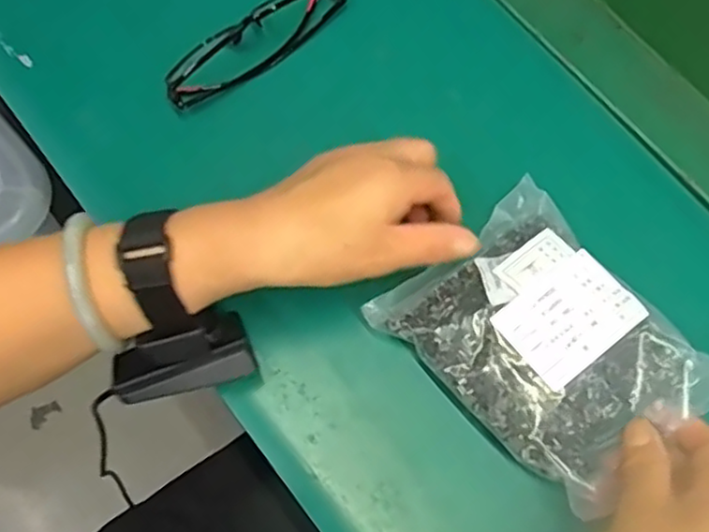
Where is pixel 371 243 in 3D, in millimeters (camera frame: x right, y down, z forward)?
(8, -10, 338)

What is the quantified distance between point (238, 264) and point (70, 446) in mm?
953

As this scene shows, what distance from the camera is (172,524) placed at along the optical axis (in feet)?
1.698

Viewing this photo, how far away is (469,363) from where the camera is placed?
361 millimetres

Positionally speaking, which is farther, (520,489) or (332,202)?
(520,489)

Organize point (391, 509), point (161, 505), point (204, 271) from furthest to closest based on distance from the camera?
1. point (161, 505)
2. point (391, 509)
3. point (204, 271)

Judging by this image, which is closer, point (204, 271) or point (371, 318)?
point (204, 271)

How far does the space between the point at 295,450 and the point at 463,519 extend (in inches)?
3.82

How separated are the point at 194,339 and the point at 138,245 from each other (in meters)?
0.052

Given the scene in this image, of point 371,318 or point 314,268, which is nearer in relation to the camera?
point 314,268

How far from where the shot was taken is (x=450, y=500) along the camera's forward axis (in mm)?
362

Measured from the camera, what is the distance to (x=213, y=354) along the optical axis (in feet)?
1.110

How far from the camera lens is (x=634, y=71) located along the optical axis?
463 mm

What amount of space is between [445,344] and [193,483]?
0.276m

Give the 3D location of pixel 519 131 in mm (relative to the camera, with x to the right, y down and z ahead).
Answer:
(159, -129, 666)

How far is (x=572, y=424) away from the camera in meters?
0.354

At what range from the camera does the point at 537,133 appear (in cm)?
66.2

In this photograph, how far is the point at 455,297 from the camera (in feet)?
1.230

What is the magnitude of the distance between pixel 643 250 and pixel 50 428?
38.01 inches

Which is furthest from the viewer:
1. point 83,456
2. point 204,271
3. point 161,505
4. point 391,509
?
point 83,456

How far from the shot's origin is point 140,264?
0.315 meters

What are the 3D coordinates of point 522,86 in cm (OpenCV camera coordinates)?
(15.6, -16.6, 64.4)

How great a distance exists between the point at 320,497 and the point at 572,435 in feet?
0.450
